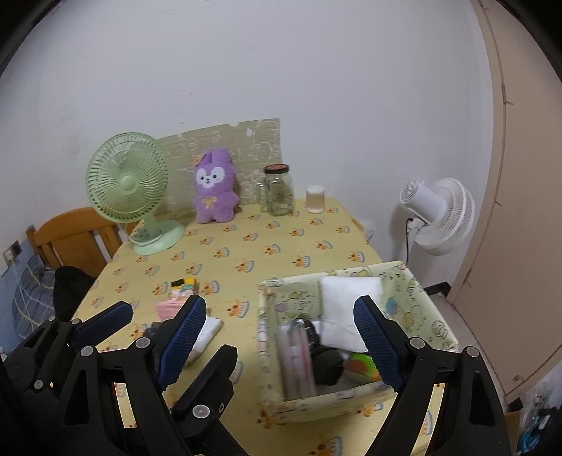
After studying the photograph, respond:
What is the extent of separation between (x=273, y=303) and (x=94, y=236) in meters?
0.94

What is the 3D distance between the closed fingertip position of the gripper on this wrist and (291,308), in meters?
0.16

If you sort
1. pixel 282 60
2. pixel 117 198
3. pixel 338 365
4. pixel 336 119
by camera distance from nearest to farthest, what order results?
pixel 338 365 → pixel 117 198 → pixel 282 60 → pixel 336 119

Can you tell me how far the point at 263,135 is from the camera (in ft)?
2.03

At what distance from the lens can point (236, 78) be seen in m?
0.51

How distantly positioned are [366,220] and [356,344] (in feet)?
2.20

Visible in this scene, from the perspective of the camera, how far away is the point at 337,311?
23.5cm

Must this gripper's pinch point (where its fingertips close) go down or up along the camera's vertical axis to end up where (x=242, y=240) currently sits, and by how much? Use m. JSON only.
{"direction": "up", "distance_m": 0.038}

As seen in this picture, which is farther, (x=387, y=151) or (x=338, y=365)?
(x=387, y=151)

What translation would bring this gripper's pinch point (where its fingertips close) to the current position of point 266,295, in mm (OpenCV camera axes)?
(-16, 27, 117)

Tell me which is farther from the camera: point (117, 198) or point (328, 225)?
point (328, 225)

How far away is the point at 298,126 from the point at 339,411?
0.69 m

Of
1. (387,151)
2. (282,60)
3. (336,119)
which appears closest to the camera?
(282,60)

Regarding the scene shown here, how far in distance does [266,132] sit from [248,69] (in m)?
0.22

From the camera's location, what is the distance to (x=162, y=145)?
1.934 feet

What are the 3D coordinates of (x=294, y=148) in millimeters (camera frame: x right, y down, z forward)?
(50, -294, 648)

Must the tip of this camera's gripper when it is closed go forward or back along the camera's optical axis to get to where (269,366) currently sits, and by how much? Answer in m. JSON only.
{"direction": "forward", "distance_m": 0.037}

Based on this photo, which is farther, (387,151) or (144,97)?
(387,151)

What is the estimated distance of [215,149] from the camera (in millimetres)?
624

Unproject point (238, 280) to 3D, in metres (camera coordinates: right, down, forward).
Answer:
(-0.079, 0.077, 0.413)

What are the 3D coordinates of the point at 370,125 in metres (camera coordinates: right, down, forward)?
(0.308, -0.390, 0.614)

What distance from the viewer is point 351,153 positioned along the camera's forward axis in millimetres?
665

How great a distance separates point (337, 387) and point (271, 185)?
514mm

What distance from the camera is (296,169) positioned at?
683mm

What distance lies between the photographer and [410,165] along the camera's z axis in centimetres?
69.3

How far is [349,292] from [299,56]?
2.207 feet

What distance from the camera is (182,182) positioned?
667 mm
